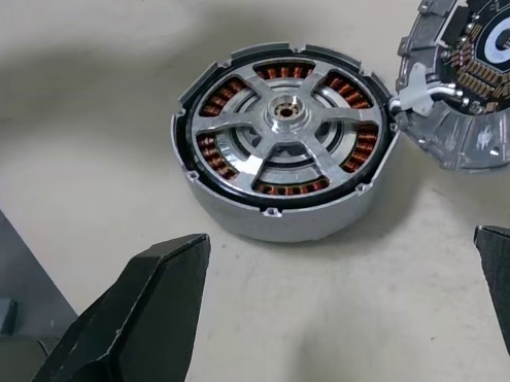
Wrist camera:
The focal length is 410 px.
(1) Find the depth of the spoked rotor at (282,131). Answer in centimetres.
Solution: 16.5 centimetres
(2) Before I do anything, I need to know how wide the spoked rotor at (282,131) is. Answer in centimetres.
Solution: 8.7 centimetres
